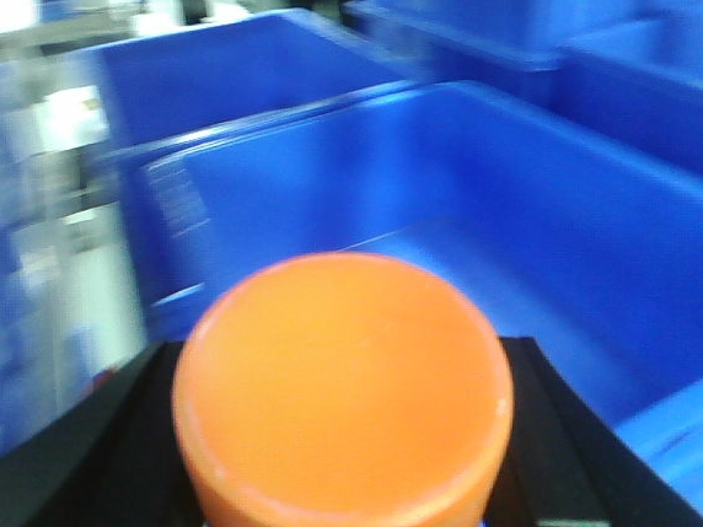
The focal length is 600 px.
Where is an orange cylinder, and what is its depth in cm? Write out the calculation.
Location: (341, 369)
Edges: (172, 390), (513, 390)
Span in pixels = 513 - 172 = 341 px
True span ≈ 4.7 cm
Depth = focal length * true span / span in pixels = 600 * 4.7 / 341 = 8.3 cm
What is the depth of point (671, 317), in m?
0.429
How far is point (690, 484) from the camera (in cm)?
26.3
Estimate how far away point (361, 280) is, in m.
0.097
